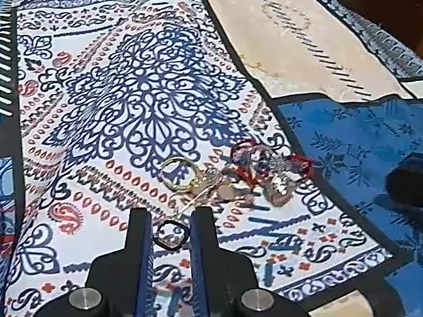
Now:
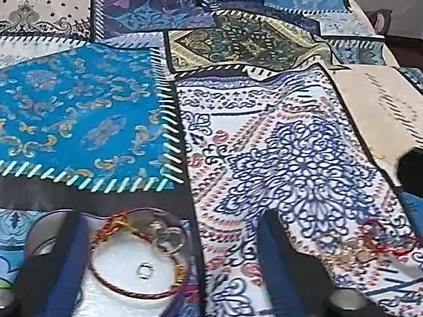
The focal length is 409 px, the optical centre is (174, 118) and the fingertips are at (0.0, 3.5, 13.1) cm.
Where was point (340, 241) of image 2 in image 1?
[187, 170]
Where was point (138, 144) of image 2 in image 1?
out of view
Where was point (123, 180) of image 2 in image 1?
out of view
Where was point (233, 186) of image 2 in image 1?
[67, 112]
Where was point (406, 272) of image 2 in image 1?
[281, 209]
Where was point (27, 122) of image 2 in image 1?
out of view
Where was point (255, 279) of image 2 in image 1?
[65, 224]
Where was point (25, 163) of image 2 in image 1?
out of view
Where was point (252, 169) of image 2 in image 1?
[89, 90]
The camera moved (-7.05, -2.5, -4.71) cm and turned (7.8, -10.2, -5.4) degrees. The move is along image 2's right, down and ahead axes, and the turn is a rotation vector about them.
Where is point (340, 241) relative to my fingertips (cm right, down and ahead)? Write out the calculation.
Match in image 1: (187, 170)
Lens distortion: too large to triangulate
Depth by eye ~ 24.6 cm
Right of the camera ~ 11.0 cm
Down from the camera ~ 8.1 cm
Offset = (right, down, depth) - fingertips = (11.0, 8.1, 24.6) - (0.0, 3.5, 13.1) = (11.0, 4.6, 11.5) cm
If I closed now, would that point be between the fingertips? no
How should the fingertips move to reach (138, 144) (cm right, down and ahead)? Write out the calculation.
Match in image 1: out of view, so can't triangulate
Depth by eye ~ 34.2 cm
Right of the camera = (x - centre x) * depth / focal length = (138 - 174) * 34.2 / 409 = -3.0 cm
Down from the camera = (y - centre y) * depth / focal length = (144 - 118) * 34.2 / 409 = 2.2 cm
Offset = (right, down, depth) - fingertips = (-3.0, 2.2, 34.2) - (0.0, 3.5, 13.1) = (-3.0, -1.3, 21.1) cm
If I closed now, would that point be between the fingertips? no
